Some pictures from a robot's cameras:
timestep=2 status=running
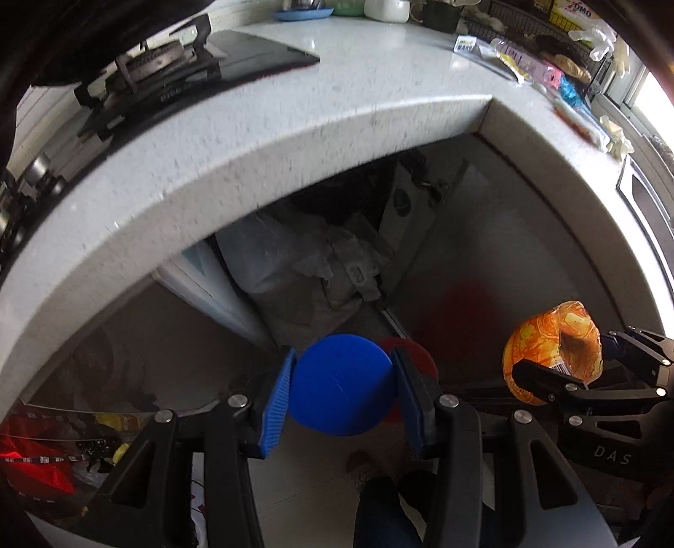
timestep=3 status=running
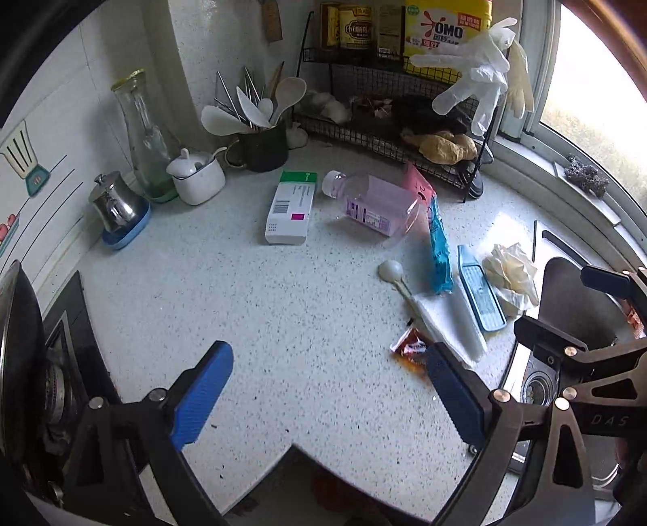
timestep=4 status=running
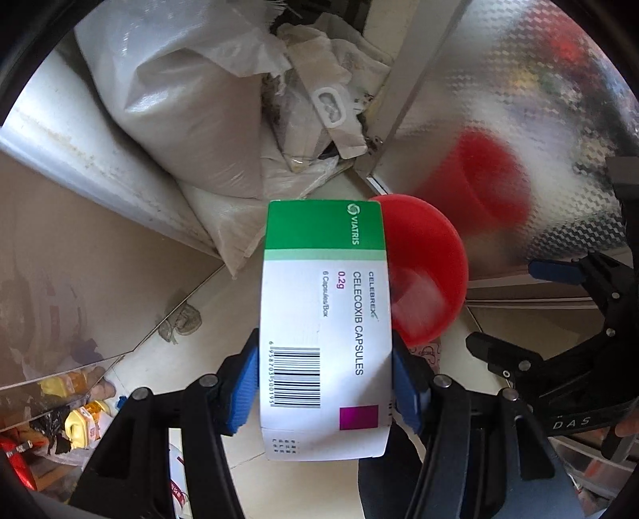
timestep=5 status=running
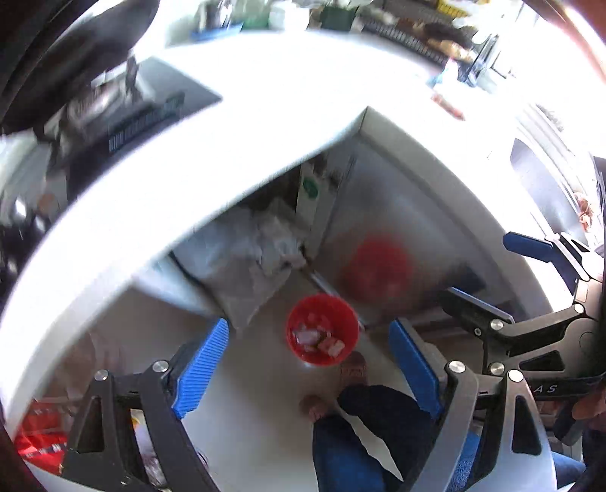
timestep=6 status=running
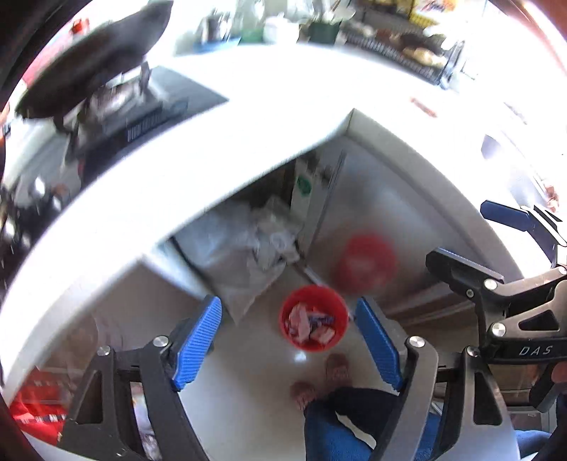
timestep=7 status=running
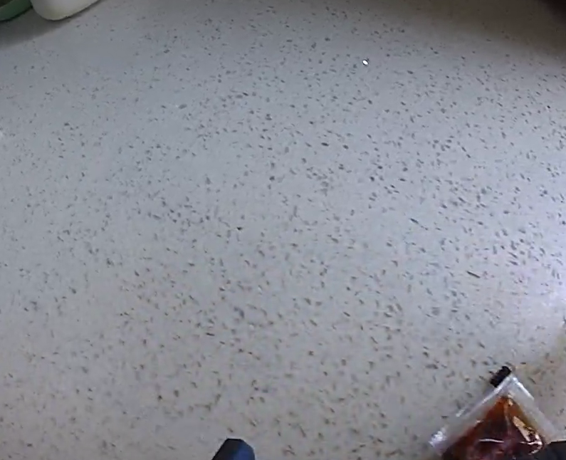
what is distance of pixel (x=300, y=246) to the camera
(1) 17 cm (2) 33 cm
1
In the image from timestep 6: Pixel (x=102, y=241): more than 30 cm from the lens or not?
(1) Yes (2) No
2
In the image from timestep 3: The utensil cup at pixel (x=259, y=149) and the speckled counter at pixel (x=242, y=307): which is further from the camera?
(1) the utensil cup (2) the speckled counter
1
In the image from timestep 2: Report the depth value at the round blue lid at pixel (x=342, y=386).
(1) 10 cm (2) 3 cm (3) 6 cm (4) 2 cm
1
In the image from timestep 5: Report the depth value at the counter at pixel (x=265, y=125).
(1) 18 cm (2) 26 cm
1
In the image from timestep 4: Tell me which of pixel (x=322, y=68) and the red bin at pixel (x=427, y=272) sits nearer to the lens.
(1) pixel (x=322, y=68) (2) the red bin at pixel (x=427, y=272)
1
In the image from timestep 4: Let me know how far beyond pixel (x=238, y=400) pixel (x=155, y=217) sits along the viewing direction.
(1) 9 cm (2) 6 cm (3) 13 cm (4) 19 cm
3
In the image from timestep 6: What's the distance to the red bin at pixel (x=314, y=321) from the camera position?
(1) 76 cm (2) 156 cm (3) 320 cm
1
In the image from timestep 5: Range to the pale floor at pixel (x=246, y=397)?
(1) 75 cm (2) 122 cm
1
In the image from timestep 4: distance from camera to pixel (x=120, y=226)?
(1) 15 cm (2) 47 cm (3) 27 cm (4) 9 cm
1
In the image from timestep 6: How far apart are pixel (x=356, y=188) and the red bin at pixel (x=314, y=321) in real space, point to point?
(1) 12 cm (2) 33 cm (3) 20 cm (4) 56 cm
4
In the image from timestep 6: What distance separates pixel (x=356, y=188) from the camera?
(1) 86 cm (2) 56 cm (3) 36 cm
3
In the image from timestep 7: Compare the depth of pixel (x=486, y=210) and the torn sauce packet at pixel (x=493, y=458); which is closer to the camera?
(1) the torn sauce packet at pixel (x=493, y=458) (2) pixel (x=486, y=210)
1
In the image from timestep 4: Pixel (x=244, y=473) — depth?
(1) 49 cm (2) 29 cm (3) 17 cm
1
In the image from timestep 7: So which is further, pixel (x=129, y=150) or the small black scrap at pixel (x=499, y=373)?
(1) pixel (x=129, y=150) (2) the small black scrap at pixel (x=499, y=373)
1
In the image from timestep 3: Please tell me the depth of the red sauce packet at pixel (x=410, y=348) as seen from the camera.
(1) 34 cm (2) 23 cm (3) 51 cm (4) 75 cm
2
